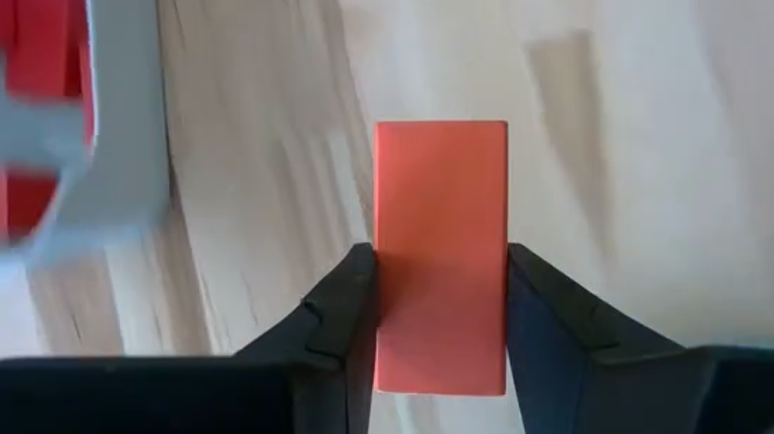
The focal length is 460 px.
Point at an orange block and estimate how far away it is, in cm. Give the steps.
Location: (440, 240)
Endpoints: (440, 123), (440, 393)
Size in pixels = 393 - 123 = 270 px
Actual size ≈ 5.8 cm
Distance = focal length · actual size / size in pixels = 460 · 5.8 / 270 = 9.9 cm
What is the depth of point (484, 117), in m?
0.219
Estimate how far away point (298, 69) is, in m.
0.225
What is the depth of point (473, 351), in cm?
9.6
